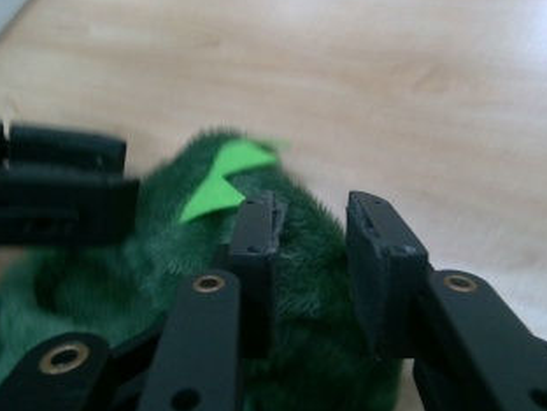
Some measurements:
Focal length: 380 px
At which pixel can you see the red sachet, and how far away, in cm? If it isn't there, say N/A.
N/A

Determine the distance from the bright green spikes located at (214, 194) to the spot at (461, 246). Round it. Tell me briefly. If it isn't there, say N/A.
About 8 cm.

